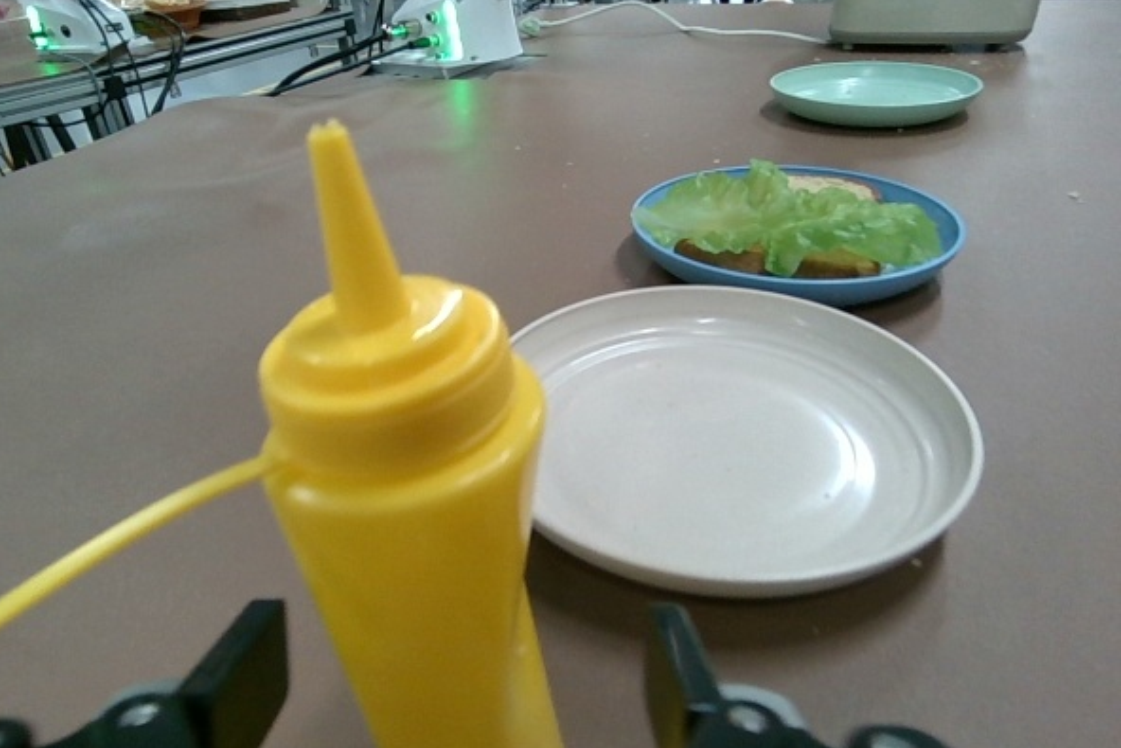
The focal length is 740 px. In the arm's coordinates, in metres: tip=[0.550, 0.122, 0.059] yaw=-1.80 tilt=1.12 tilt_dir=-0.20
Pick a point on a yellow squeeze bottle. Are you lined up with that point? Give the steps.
Yellow squeeze bottle: pixel (398, 396)
Spot straight below the gripper: (471, 629)
Gap right in the image ≈ -0.001 m
Gap up in the image ≈ -0.017 m (measured in the arm's xy plane; from this camera angle, the point appears above the landing spot)
Image right, in the arm's axes = (cos(yaw), sin(yaw)) = (cos(-1.80), sin(-1.80)) = (-0.227, -0.974)
Image up, in the arm's axes = (-sin(yaw), cos(yaw)) = (0.974, -0.227)
Move = gap right × image right + gap up × image up = -0.001 × (-0.227, -0.974) + (-0.017) × (0.974, -0.227) = (-0.016, 0.005) m
Target = tip + move = (0.550, 0.122) + (-0.016, 0.005) = (0.534, 0.127) m
Distance to move = √((-0.016)² + 0.005²) = 0.017 m
Lined up (within 0.02 m)? 0.017 < 0.02, so yes
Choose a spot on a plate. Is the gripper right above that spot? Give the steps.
Plate: pixel (748, 444)
Spot straight below the gripper: (471, 629)
Gap right in the image ≈ 0.104 m
Gap up in the image ≈ 0.134 m
Image right, in the arm's axes = (cos(yaw), sin(yaw)) = (cos(-1.80), sin(-1.80)) = (-0.227, -0.974)
Image up, in the arm's axes = (-sin(yaw), cos(yaw)) = (0.974, -0.227)
Move = gap right × image right + gap up × image up = 0.104 × (-0.227, -0.974) + 0.134 × (0.974, -0.227) = (0.107, -0.132) m
Target = tip + move = (0.550, 0.122) + (0.107, -0.132) = (0.657, -0.010) m
Distance to move = √(0.107² + (-0.132)²) = 0.170 m
Lined up (within 0.02 m)? 0.170 ≥ 0.02, so no
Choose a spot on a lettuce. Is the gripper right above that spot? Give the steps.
Lettuce: pixel (714, 209)
Spot straight below the gripper: (471, 629)
Gap right in the image ≈ 0.133 m
Gap up in the image ≈ 0.320 m
Image right, in the arm's axes = (cos(yaw), sin(yaw)) = (cos(-1.80), sin(-1.80)) = (-0.227, -0.974)
Image up, in the arm's axes = (-sin(yaw), cos(yaw)) = (0.974, -0.227)
Move = gap right × image right + gap up × image up = 0.133 × (-0.227, -0.974) + 0.320 × (0.974, -0.227) = (0.281, -0.202) m
Target = tip + move = (0.550, 0.122) + (0.281, -0.202) = (0.831, -0.080) m
Distance to move = √(0.281² + (-0.202)²) = 0.346 m
Lined up (within 0.02 m)? 0.346 ≥ 0.02, so no
